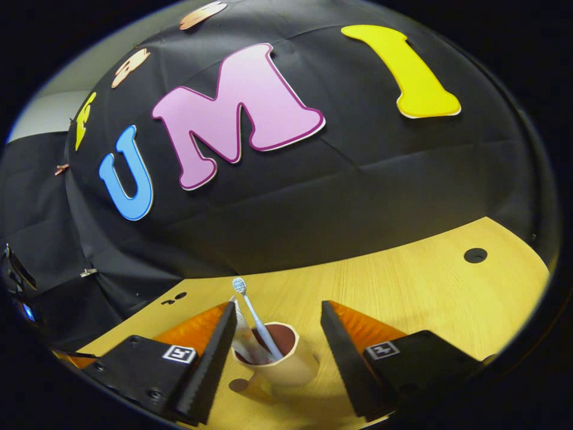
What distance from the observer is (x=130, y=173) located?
433 millimetres

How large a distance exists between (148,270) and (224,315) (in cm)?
79.0

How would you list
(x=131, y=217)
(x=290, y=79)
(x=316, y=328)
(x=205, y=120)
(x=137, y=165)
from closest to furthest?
(x=316, y=328), (x=290, y=79), (x=205, y=120), (x=137, y=165), (x=131, y=217)

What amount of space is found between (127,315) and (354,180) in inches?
45.95

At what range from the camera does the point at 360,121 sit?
28.6 cm

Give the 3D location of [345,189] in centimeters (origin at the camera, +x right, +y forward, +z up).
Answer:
(11.2, 34.9, 5.4)

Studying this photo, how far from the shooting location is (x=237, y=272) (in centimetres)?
53.9

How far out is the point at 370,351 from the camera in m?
0.06

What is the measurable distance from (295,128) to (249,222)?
24.9 cm

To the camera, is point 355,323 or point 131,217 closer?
point 355,323

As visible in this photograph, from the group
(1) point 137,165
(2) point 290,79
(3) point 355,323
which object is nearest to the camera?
(3) point 355,323

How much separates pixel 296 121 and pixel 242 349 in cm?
38.5

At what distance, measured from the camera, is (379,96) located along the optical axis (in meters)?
0.25

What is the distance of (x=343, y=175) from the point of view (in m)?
0.34

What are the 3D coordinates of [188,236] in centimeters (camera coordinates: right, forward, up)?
(-28.5, 50.6, -6.9)

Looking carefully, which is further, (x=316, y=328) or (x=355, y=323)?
(x=316, y=328)

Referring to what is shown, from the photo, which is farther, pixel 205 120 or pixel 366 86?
pixel 205 120

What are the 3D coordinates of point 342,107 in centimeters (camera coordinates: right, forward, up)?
(10.4, 28.3, 21.6)

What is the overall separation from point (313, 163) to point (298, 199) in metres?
0.09

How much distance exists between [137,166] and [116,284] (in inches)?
27.61

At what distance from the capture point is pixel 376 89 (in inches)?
9.81

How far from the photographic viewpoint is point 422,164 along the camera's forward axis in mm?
285

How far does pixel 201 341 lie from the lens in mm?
76
